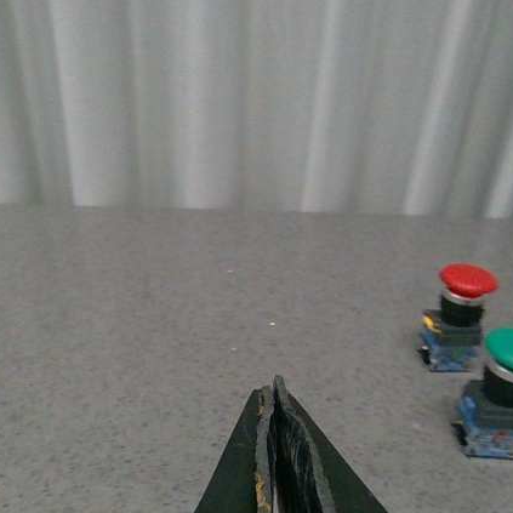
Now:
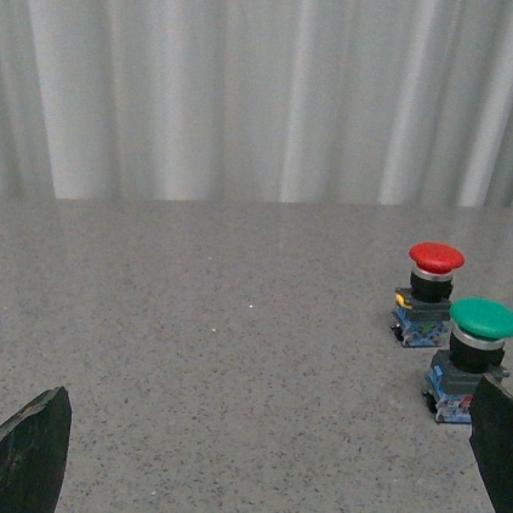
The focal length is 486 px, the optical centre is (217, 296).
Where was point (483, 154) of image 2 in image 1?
out of view
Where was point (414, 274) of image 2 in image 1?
[444, 298]
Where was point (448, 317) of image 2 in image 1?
[478, 342]
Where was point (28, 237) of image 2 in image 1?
[47, 245]
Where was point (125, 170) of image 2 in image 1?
[145, 177]
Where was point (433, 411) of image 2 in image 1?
[463, 444]
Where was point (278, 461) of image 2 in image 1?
hidden
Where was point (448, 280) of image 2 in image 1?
[479, 305]
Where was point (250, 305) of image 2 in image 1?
[271, 322]
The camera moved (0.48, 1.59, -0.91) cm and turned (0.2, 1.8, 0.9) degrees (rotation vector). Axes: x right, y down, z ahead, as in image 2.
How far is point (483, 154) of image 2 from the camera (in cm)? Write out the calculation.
In image 1: out of view, so can't triangulate
Depth by eye ≈ 66.2 cm
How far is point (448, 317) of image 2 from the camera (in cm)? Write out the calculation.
In image 1: (478, 342)
Lens distortion: small
Without the rotation = (478, 342) rotated by (-0.2, -1.8, -0.9) degrees = (459, 339)
Disparity in y = 339 - 317 = 22 px
Pixels from centre = 339 - 296 = 43 px
Depth = (focal length * move down - pixels from centre * move ahead) / disparity = (486 * 1.59 - 43 * (-0.91)) / 22 = (772.74 - (-39.13)) / 22 = 811.87 / 22 = 36.9 cm
